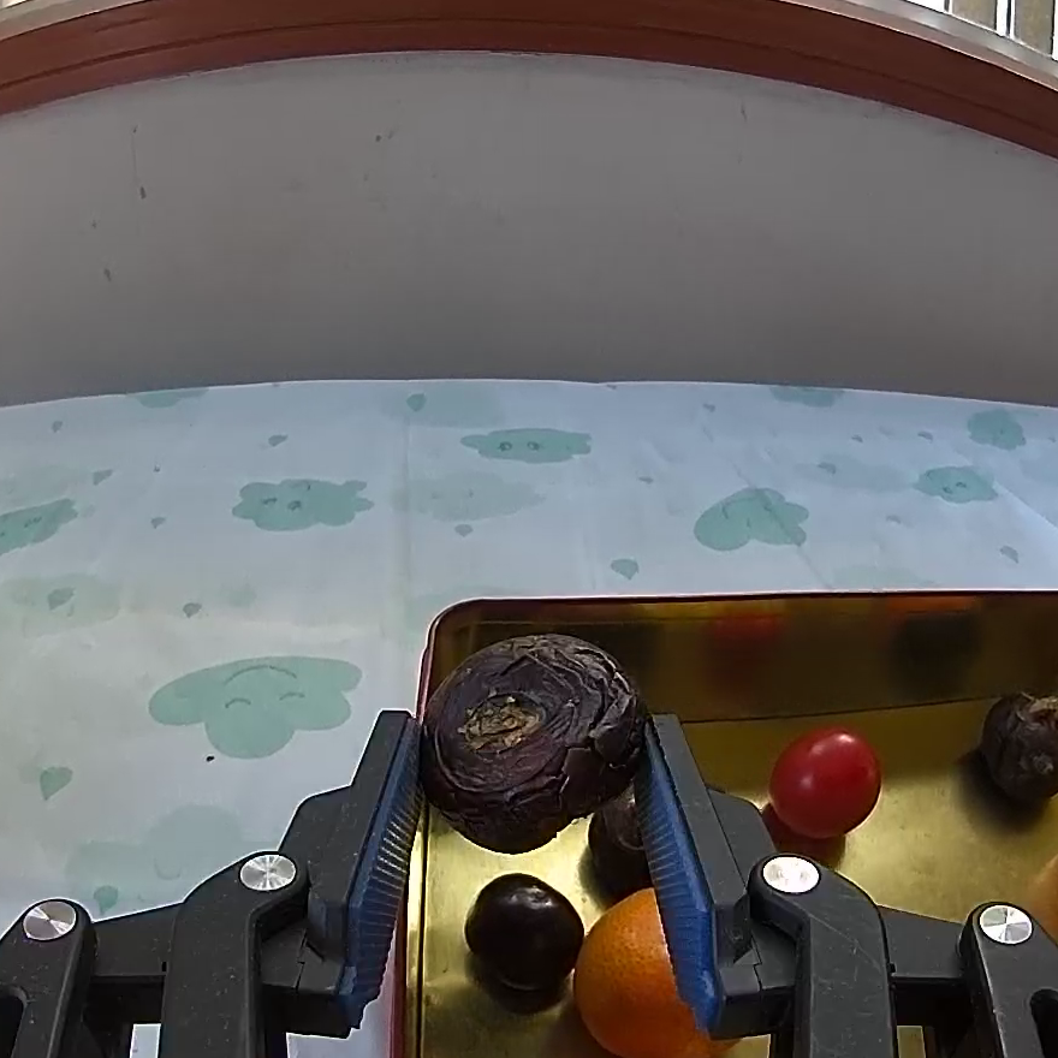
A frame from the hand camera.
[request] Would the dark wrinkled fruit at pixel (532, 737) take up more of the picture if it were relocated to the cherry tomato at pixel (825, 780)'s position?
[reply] No.
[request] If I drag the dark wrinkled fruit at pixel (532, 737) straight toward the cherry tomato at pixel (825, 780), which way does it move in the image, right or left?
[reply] Right.
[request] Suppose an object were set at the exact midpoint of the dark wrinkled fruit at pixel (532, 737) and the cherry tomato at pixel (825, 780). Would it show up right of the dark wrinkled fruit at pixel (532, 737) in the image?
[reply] Yes.
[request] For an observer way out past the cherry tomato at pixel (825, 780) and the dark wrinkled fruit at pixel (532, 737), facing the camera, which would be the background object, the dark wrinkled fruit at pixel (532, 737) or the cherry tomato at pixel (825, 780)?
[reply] The dark wrinkled fruit.
